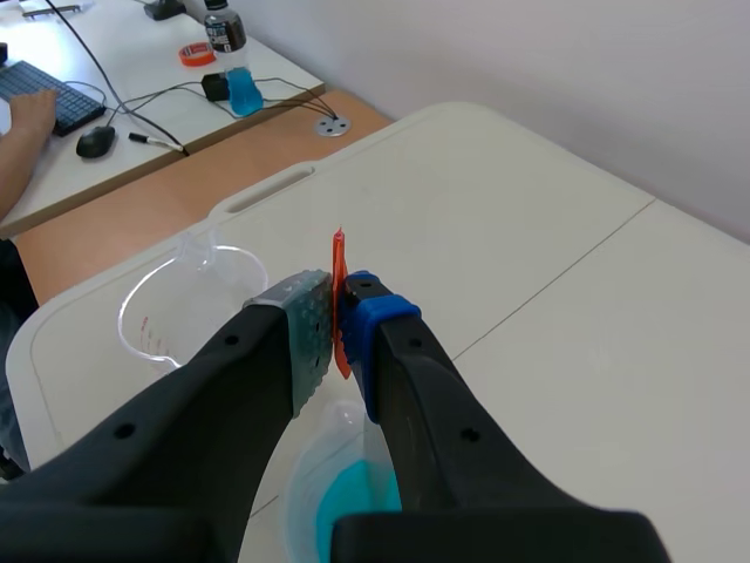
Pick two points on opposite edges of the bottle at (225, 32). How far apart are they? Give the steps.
Real span ≈ 6.8 cm
Edges: (209, 38), (243, 27)
Apparent span = sqrt((243 - 209)^2 + (38 - 27)^2) = 36 px
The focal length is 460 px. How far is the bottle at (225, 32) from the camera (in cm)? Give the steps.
Depth = focal length * real span / apparent span = 460 * 6.8 / 36 = 86.9 cm
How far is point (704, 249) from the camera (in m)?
0.395
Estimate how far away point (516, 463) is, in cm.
6.0
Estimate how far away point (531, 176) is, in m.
0.471
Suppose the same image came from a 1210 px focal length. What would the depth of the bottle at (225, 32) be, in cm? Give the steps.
Depth = focal length * real span / apparent span = 1210 * 6.8 / 36 = 228.6 cm
